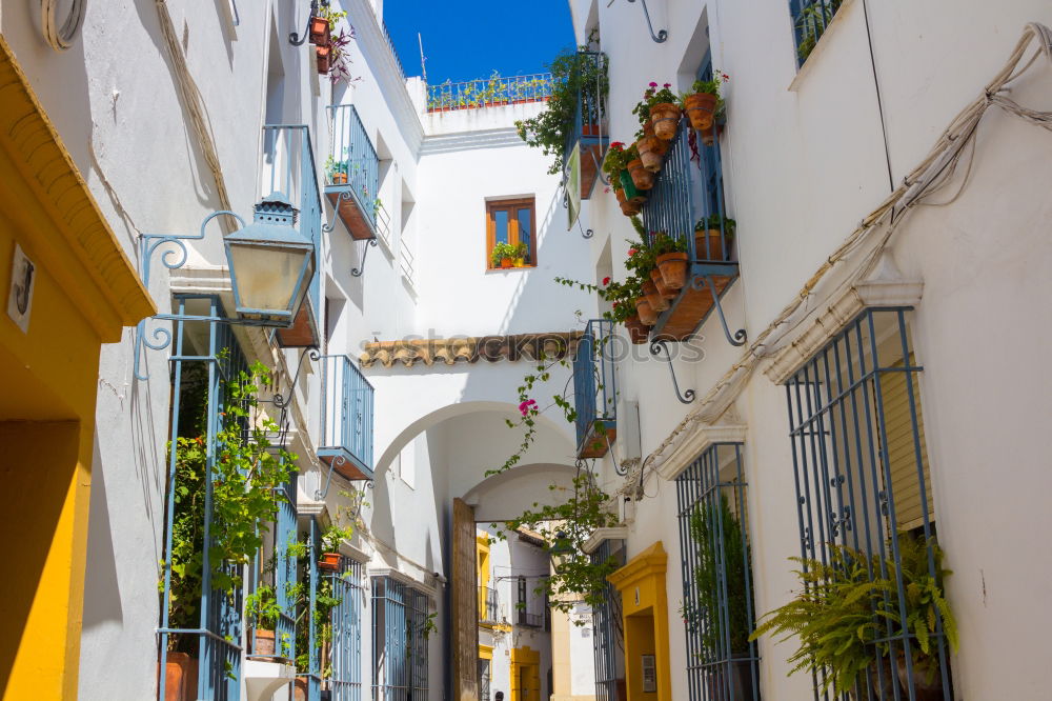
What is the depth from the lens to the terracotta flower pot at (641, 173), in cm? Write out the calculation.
Opposite edges: (634, 158), (648, 190)
Actual size across the view ≈ 24.3 cm
Apparent size = √((648 − 634)² + (190 − 158)²) = 35 px
Focal length ≈ 1130 px
Distance = focal length × actual size ÷ apparent size = 1130 × 24.3 ÷ 35 = 784.5 cm
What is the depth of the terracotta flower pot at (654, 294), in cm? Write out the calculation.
Opposite edges: (642, 283), (664, 311)
Actual size across the view ≈ 22.7 cm
Apparent size = √((664 − 642)² + (311 − 283)²) = 36 px
Distance = focal length × actual size ÷ apparent size = 1130 × 22.7 ÷ 36 = 712.5 cm
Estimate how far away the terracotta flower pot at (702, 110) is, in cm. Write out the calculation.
Opposite edges: (700, 92), (700, 131)
Actual size across the view ≈ 24.2 cm
Apparent size = 131 − 92 = 39 px
Distance = focal length × actual size ÷ apparent size = 1130 × 24.2 ÷ 39 = 701.2 cm
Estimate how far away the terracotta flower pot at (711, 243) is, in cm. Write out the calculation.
Opposite edges: (694, 239), (727, 239)
Actual size across the view ≈ 20.2 cm
Apparent size = 727 − 694 = 33 px
Distance = focal length × actual size ÷ apparent size = 1130 × 20.2 ÷ 33 = 691.7 cm
